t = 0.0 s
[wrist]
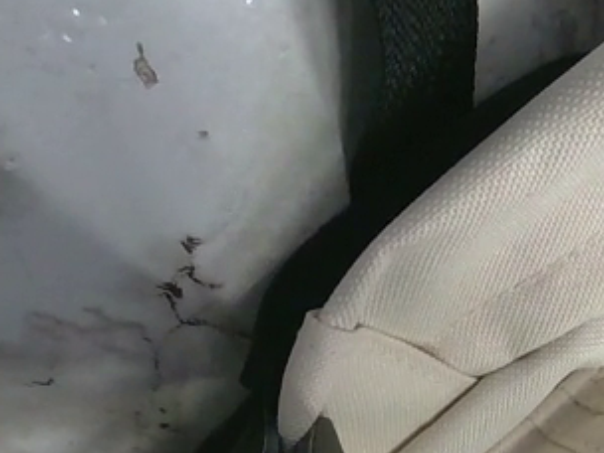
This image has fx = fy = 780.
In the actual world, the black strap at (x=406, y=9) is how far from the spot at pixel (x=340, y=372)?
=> 0.062 metres
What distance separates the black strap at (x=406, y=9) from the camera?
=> 0.111 metres
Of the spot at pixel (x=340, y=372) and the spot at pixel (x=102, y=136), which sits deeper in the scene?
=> the spot at pixel (x=340, y=372)
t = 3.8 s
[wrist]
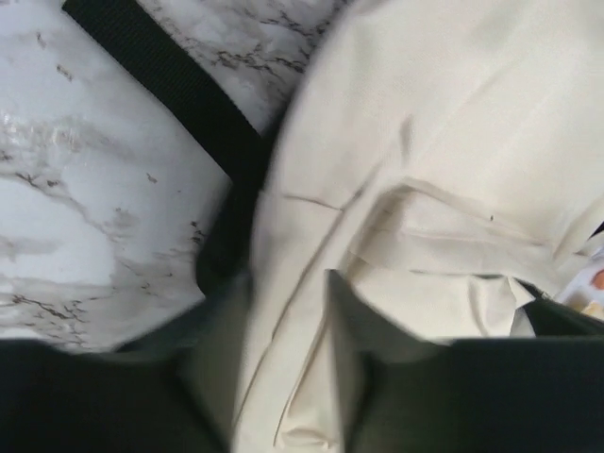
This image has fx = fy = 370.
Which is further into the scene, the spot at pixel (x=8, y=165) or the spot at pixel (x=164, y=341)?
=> the spot at pixel (x=8, y=165)
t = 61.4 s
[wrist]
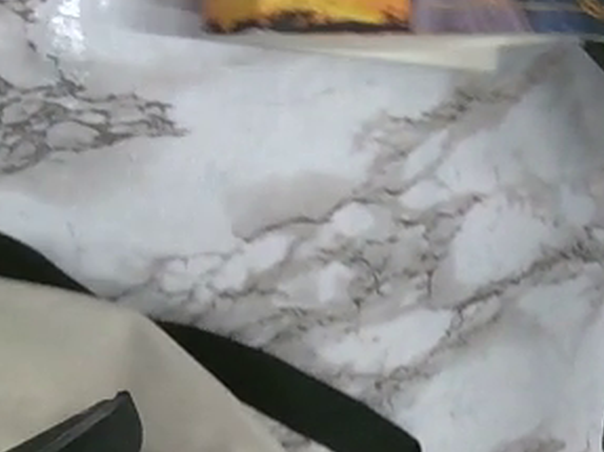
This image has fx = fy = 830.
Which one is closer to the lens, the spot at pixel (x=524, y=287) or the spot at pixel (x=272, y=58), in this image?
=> the spot at pixel (x=272, y=58)
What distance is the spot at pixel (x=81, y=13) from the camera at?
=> 0.256 metres
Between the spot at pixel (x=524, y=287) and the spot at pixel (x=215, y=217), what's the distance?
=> 0.183 metres
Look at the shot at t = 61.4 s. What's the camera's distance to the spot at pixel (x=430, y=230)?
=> 0.359 metres
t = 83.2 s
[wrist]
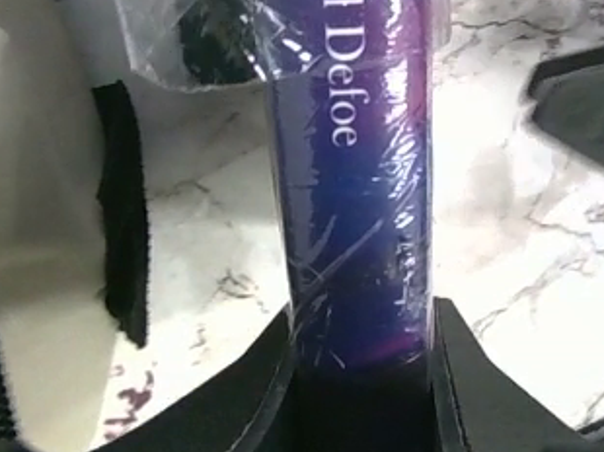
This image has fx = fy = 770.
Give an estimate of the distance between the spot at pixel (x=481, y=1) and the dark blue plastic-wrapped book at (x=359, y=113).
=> 0.175 metres
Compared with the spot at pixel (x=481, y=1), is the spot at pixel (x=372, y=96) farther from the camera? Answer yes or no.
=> no
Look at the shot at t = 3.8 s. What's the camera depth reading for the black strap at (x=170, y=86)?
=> 0.155 metres
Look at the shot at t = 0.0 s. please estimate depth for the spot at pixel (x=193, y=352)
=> 0.145 metres
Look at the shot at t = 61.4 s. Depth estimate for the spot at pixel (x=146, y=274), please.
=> 0.284 metres
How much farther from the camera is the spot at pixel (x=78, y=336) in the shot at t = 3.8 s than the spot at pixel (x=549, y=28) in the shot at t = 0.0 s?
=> 0.070 metres
